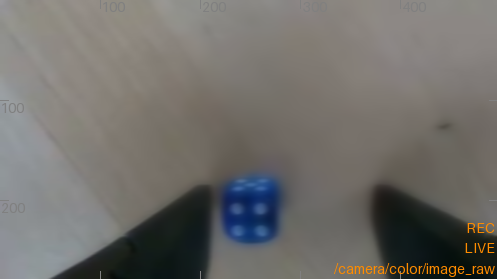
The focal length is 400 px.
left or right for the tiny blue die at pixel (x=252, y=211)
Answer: left
